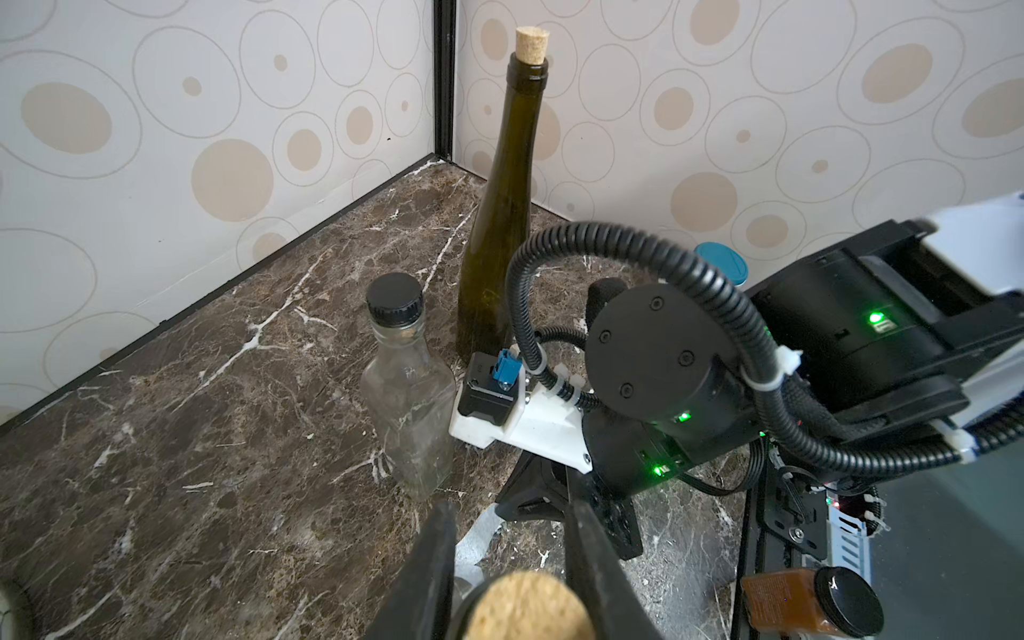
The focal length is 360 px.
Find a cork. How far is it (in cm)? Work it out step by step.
Pixel: (528, 607)
Edges: (474, 605), (583, 605)
Size in the image = 583 - 474 = 109 px
Real size ≈ 1.9 cm
Distance = focal length × real size / size in the image = 360 × 1.9 / 109 = 6.3 cm
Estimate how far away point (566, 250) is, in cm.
12.3
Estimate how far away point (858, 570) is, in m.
0.39
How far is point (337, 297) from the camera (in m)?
0.51
